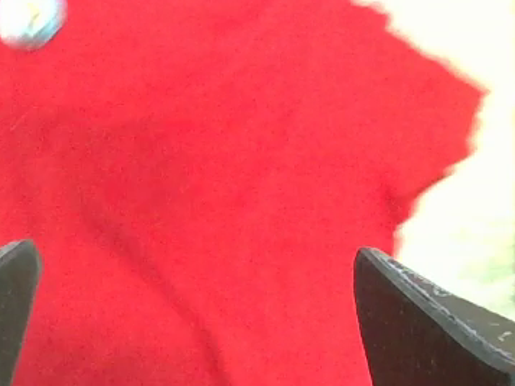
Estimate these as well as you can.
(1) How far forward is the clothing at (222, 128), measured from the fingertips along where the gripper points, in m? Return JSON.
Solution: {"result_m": 0.256}
